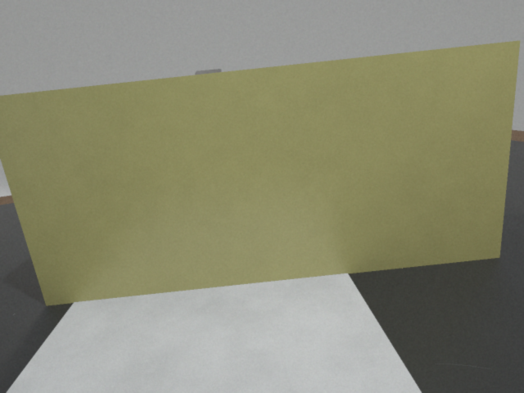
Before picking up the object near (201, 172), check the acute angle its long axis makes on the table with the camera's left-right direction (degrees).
2

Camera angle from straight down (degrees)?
73

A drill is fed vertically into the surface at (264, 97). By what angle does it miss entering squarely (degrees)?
90

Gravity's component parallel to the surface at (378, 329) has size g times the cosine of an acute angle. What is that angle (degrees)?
87

